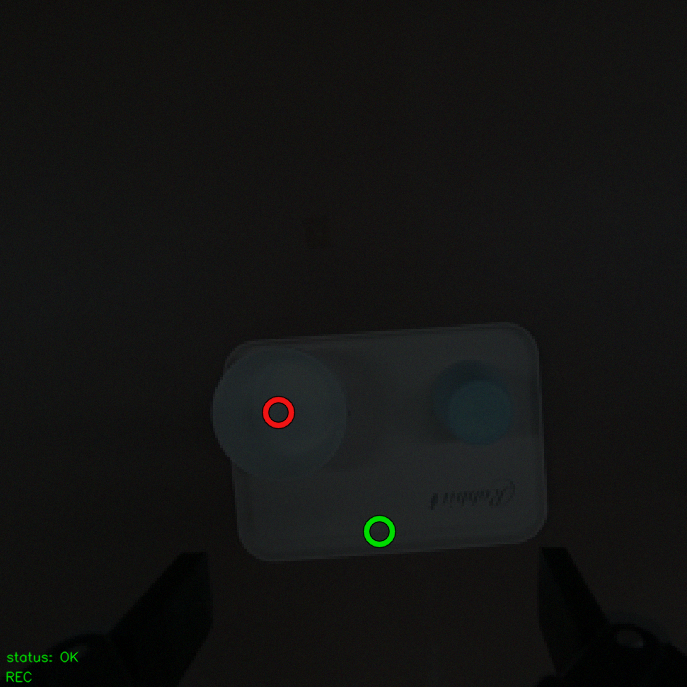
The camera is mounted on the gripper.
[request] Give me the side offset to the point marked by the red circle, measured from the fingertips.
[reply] Roughly 119 mm to the left for the point marked by the red circle.
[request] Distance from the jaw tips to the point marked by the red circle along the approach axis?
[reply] Close to 366 mm.
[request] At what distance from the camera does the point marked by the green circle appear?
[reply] I'd estimate 557 mm.
